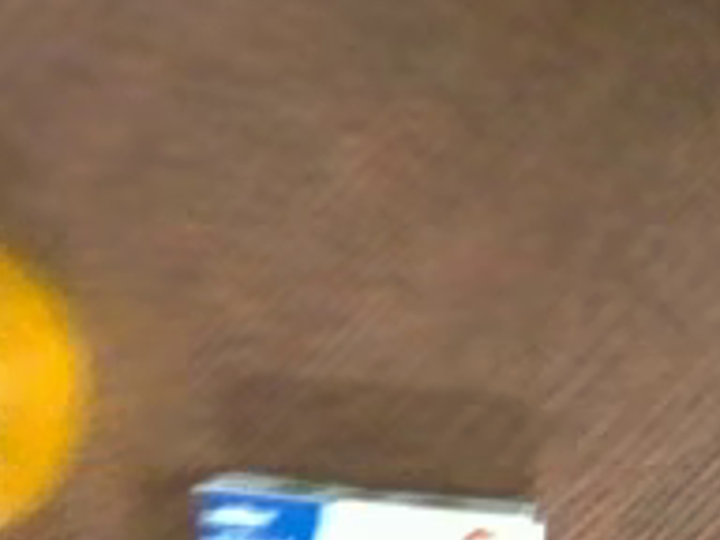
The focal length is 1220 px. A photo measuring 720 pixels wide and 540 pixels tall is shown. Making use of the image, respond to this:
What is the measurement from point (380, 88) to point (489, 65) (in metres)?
0.017

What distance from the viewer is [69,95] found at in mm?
208

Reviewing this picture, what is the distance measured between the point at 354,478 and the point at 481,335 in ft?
0.103

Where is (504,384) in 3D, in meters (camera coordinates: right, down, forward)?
(0.023, 0.019, 0.194)

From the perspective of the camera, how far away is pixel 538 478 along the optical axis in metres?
0.193

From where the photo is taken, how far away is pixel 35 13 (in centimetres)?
20.9

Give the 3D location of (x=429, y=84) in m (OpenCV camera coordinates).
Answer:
(0.011, -0.029, 0.196)

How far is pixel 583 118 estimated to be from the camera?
19.1 cm

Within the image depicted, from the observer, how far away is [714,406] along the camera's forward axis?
0.614 feet

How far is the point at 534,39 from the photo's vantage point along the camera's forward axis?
0.193m

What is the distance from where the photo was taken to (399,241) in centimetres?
19.7

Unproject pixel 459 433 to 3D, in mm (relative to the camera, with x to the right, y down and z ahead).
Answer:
(16, 27, 195)

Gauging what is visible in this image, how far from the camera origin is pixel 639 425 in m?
0.190

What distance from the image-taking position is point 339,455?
19.9 cm
